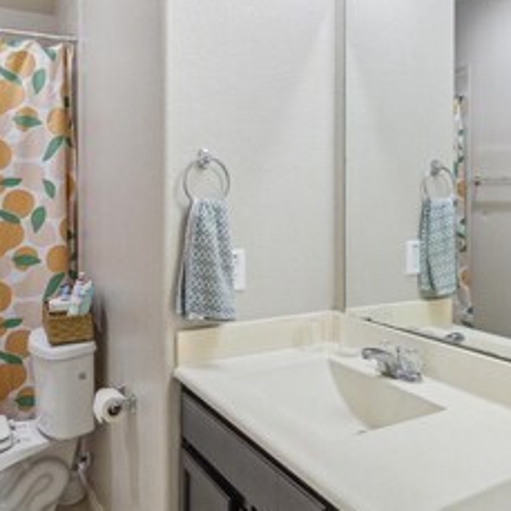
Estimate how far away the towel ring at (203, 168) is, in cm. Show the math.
Opposite edges: (197, 150), (197, 196)
Physical span ≈ 12.9 cm
Span in the image = 196 - 150 = 46 px
Focal length ≈ 560 px
Distance = focal length × physical span / span in the image = 560 × 12.9 / 46 = 157.0 cm
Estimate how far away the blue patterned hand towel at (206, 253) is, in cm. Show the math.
Opposite edges: (207, 198), (206, 323)
Physical span ≈ 33.4 cm
Span in the image = √((207 - 206)² + (323 - 198)²) = 125 px
Distance = focal length × physical span / span in the image = 560 × 33.4 / 125 = 149.6 cm
